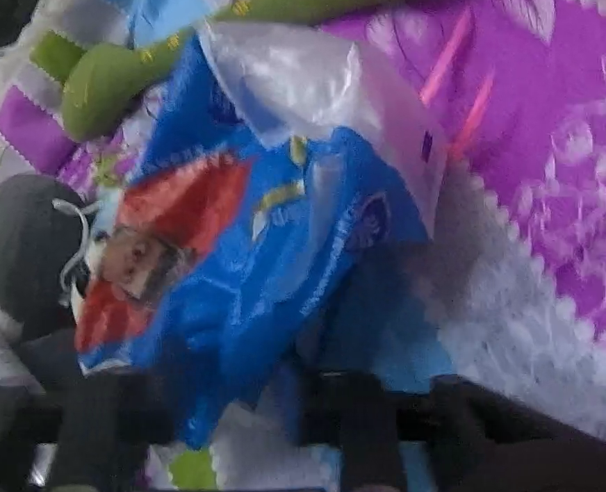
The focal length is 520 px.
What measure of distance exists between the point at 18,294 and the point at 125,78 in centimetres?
20.1

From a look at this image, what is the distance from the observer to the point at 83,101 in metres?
0.44

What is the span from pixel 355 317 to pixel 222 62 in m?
0.10

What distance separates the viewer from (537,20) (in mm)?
172

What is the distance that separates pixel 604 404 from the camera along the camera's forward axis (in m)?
0.12

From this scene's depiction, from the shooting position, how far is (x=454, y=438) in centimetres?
8.0

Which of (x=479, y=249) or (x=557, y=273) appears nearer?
(x=557, y=273)

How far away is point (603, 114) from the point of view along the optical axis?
0.14m

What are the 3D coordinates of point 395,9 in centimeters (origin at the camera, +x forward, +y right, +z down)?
(22.8, 4.7, -11.2)

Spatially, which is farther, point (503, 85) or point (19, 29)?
point (19, 29)

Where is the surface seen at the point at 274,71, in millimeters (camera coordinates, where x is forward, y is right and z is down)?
(152, -8, -54)

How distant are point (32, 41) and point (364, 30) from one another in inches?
17.71

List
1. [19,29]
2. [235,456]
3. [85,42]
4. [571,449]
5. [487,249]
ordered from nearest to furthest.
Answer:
[571,449], [487,249], [235,456], [85,42], [19,29]

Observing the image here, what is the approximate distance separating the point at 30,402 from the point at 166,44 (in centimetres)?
32.5

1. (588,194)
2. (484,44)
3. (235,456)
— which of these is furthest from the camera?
(235,456)

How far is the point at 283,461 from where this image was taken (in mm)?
209

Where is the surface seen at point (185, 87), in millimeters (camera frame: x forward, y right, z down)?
(168, -39, -54)

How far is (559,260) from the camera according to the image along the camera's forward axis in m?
0.14

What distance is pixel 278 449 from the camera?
0.697 feet

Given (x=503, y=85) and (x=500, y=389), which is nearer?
(x=500, y=389)

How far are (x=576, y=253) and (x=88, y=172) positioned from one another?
0.43 metres

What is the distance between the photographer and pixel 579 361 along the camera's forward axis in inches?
5.20

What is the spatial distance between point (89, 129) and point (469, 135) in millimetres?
381
